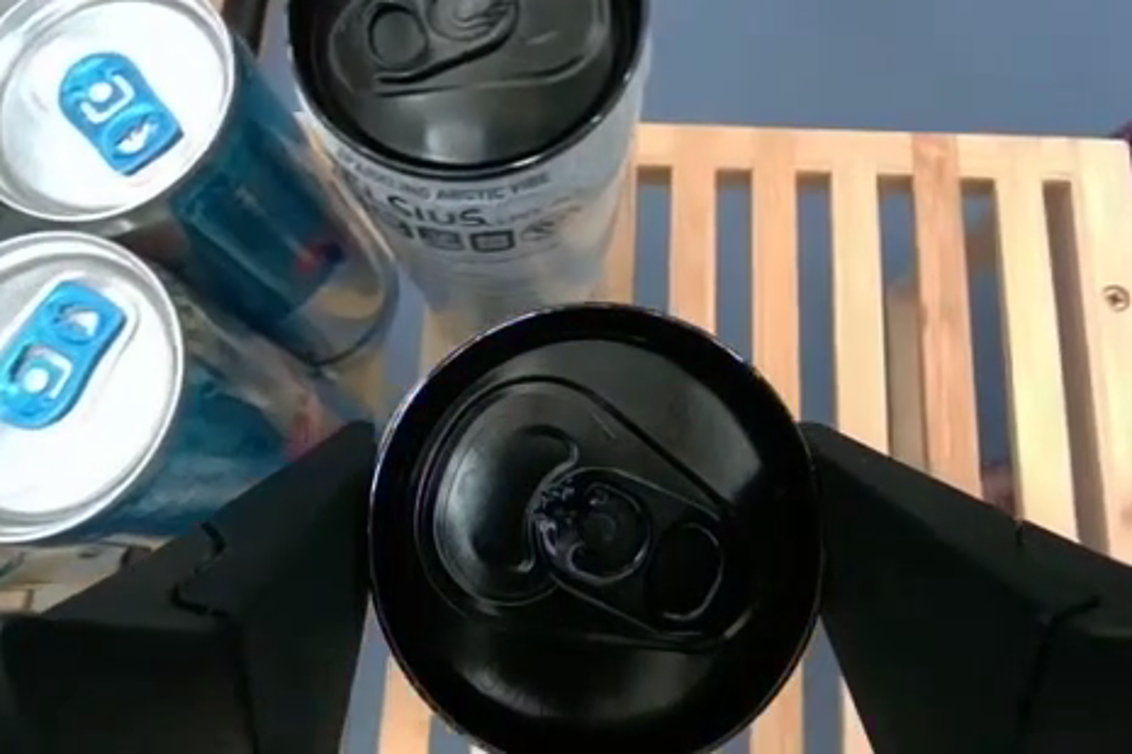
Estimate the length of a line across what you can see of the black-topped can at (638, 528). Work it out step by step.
Real size ≈ 5.4 cm
Edges: (371, 525), (819, 531)
Size in the image = √((819 - 371)² + (531 - 525)²) = 448 px
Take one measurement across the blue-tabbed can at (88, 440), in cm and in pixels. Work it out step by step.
Real size ≈ 4.5 cm
Edges: (24, 540), (186, 292)
Size in the image = √((186 - 24)² + (540 - 292)²) = 296 px
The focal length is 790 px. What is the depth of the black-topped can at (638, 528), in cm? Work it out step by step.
Depth = focal length × real size / size in the image = 790 × 5.4 / 448 = 9.5 cm
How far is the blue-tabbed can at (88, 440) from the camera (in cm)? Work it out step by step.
Depth = focal length × real size / size in the image = 790 × 4.5 / 296 = 12.0 cm
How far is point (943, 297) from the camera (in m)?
0.275
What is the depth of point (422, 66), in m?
0.112
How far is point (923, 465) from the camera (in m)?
0.264
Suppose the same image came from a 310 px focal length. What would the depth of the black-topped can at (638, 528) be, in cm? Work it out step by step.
Depth = focal length × real size / size in the image = 310 × 5.4 / 448 = 3.7 cm
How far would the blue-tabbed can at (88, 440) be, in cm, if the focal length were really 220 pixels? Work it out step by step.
Depth = focal length × real size / size in the image = 220 × 4.5 / 296 = 3.3 cm
